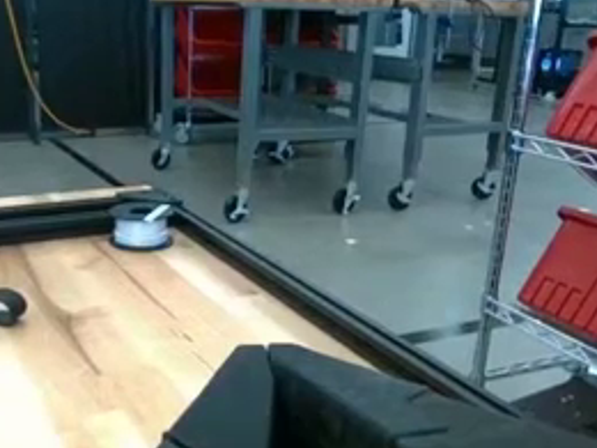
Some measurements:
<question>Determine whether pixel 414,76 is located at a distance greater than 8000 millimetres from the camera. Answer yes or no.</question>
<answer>no</answer>
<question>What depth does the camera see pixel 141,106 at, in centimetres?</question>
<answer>478.3 centimetres</answer>
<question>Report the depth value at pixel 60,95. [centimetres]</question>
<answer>451.5 centimetres</answer>
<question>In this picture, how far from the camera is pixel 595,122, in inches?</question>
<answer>53.3 inches</answer>
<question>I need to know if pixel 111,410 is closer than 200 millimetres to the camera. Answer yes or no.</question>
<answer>no</answer>
